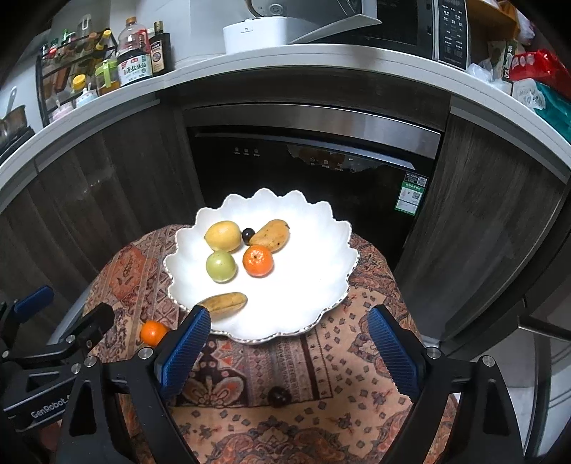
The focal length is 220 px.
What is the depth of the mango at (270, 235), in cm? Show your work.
Actual span ~ 4.9 cm
Edge pixels: (261, 227), (282, 247)
Span in the image = sqrt((282 - 261)**2 + (247 - 227)**2) = 29 px
Depth = focal length * actual span / span in the image = 220 * 4.9 / 29 = 37.2 cm
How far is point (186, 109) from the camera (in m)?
0.446
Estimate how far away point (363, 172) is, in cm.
38.4
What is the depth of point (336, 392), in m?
0.223
